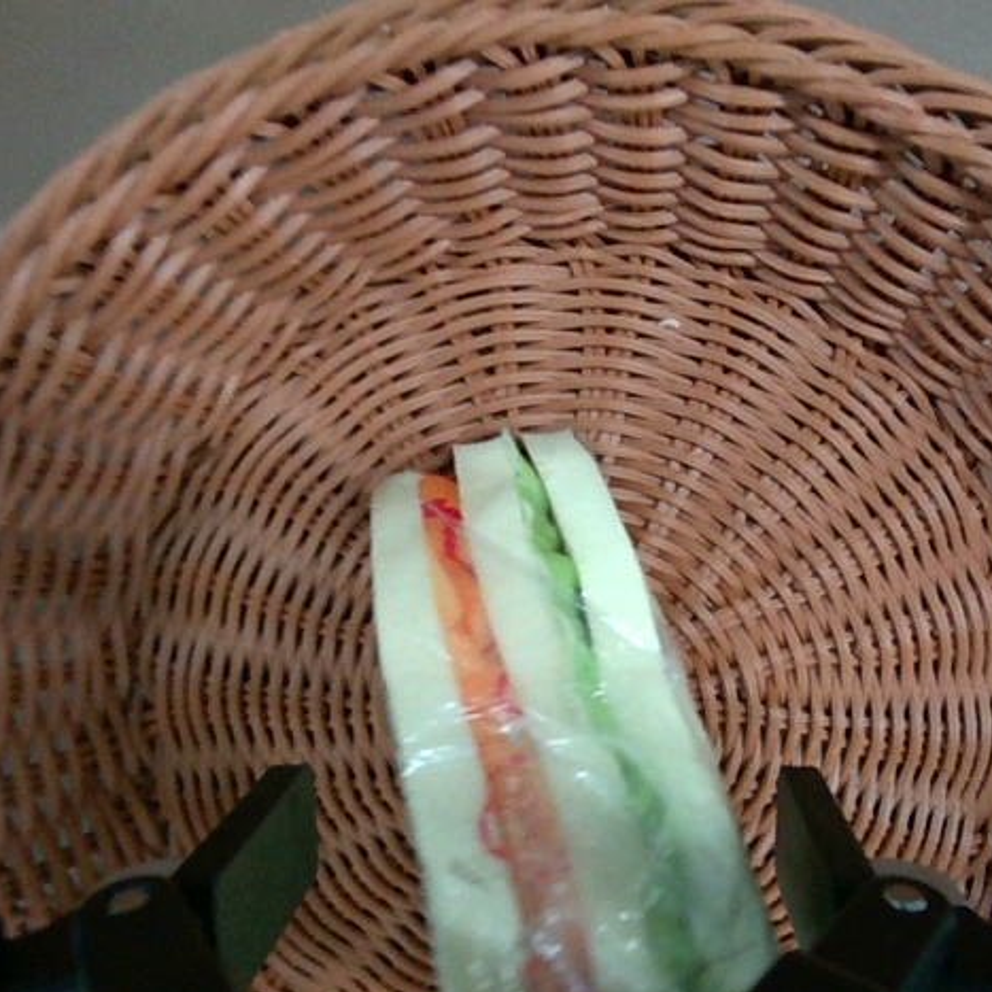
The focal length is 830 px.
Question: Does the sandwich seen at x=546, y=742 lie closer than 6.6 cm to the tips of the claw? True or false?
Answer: True

